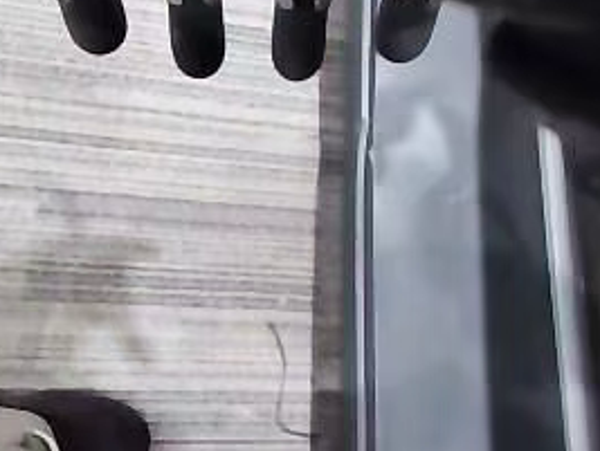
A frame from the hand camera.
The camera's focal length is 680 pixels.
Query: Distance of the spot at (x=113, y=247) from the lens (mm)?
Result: 603 mm, roughly.
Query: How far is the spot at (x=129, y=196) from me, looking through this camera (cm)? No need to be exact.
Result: Somewhere near 61 cm.
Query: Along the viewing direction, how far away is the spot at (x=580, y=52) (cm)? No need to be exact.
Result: Roughly 6 cm.
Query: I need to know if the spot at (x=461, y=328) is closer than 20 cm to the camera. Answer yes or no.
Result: no
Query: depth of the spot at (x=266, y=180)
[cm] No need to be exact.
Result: I'd estimate 66 cm.
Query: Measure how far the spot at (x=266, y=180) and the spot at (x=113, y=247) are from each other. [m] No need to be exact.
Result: It comes to 0.16 m.
